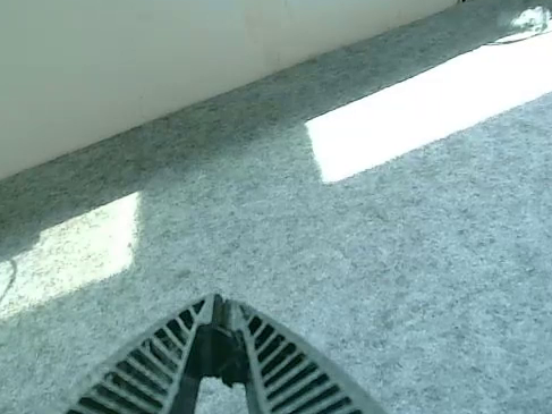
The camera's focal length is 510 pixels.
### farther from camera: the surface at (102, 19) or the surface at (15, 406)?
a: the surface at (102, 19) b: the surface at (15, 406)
a

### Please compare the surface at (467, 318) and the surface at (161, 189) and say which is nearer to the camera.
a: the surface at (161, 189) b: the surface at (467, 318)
b

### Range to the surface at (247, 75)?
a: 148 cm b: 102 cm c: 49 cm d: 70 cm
c

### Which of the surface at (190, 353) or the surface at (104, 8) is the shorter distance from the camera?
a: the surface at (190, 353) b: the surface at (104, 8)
a

